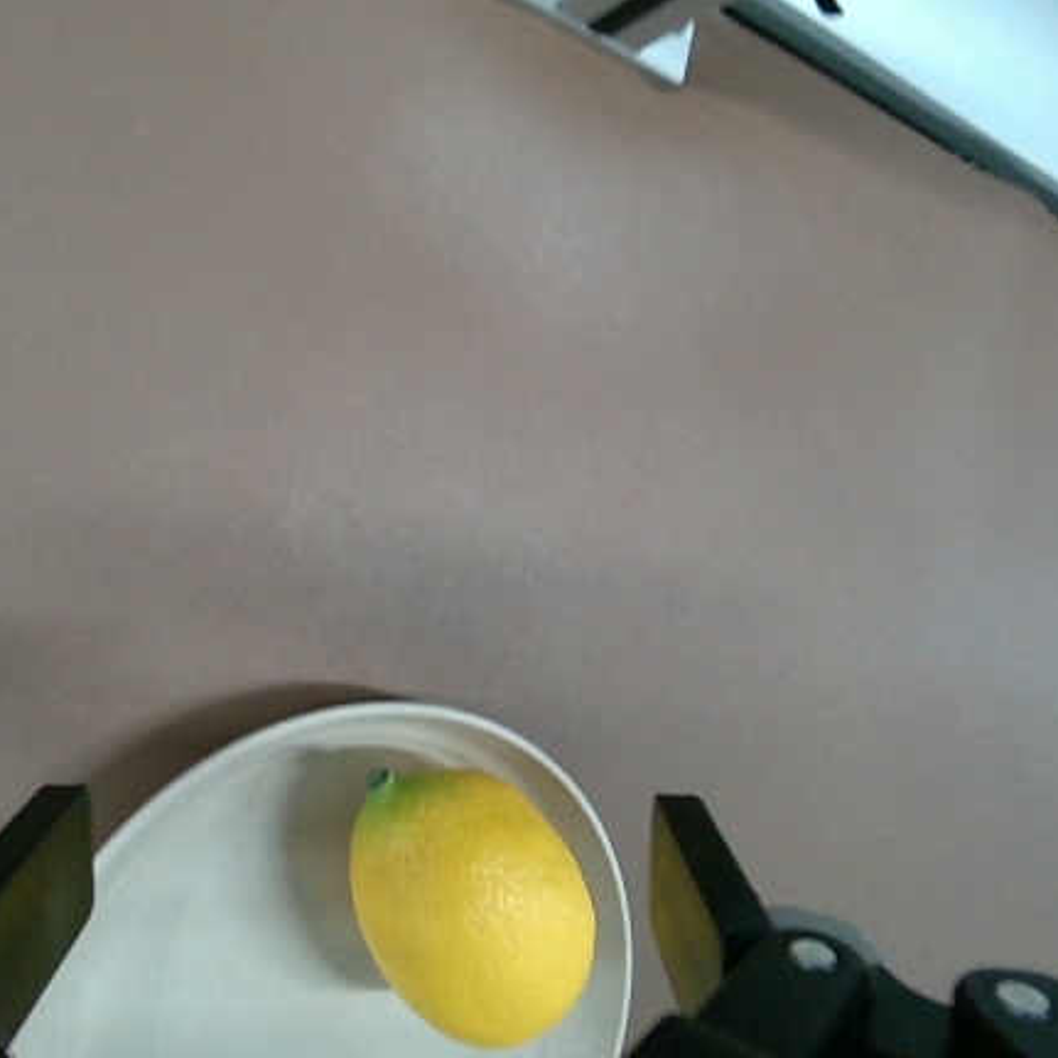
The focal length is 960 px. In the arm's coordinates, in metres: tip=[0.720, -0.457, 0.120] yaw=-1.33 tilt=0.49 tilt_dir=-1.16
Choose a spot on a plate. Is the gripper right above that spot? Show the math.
Plate: at (204, 911)
Where the gripper would land: (200, 696)
Offset right in the image ≈ -0.001 m
Offset up in the image ≈ -0.060 m
Image right, in the arm's axes = (cos(yaw), sin(yaw)) = (cos(-1.33), sin(-1.33)) = (0.238, -0.971)
Image up, in the arm's axes = (-sin(yaw), cos(yaw)) = (0.971, 0.238)
Move = offset right × image right + offset up × image up = -0.001 × (0.238, -0.971) + (-0.060) × (0.971, 0.238) = (-0.058, -0.013) m
New position = tip + move = (0.720, -0.457) + (-0.058, -0.013) = (0.662, -0.470) m
Length of the move = √((-0.058)² + (-0.013)²) = 0.059 m
Lined up (within 0.02 m)? 0.059 ≥ 0.02, so no
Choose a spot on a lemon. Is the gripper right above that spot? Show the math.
Lemon: at (474, 907)
Where the gripper would land: (200, 696)
Offset right in the image ≈ 0.052 m
Offset up in the image ≈ -0.047 m
Image right, in the arm's axes = (cos(yaw), sin(yaw)) = (cos(-1.33), sin(-1.33)) = (0.238, -0.971)
Image up, in the arm's axes = (-sin(yaw), cos(yaw)) = (0.971, 0.238)
Move = offset right × image right + offset up × image up = 0.052 × (0.238, -0.971) + (-0.047) × (0.971, 0.238) = (-0.033, -0.062) m
New position = tip + move = (0.720, -0.457) + (-0.033, -0.062) = (0.687, -0.519) m
Length of the move = √((-0.033)² + (-0.062)²) = 0.070 m
Lined up (within 0.02 m)? 0.070 ≥ 0.02, so no
